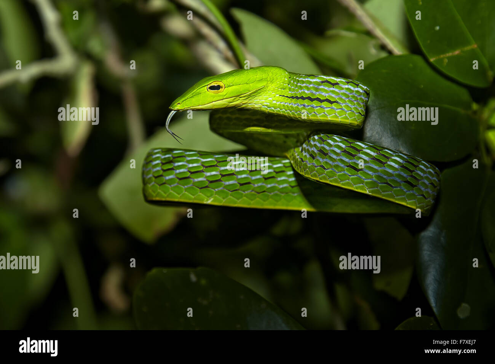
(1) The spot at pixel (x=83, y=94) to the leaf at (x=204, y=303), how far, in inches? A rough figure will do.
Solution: The distance from the spot at pixel (x=83, y=94) to the leaf at (x=204, y=303) is 6 inches.
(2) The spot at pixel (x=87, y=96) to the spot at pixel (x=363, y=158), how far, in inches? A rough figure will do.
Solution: The distance from the spot at pixel (x=87, y=96) to the spot at pixel (x=363, y=158) is 6 inches.
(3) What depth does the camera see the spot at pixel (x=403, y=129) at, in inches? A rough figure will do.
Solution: The distance between the lens and the spot at pixel (x=403, y=129) is 7 inches.
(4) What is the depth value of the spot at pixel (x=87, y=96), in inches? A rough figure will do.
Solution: Seen from the camera, the spot at pixel (x=87, y=96) lies at a depth of 11 inches.
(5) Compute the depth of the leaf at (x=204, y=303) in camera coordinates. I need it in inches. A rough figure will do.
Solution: From where the picture was taken, the leaf at (x=204, y=303) is about 7 inches away.
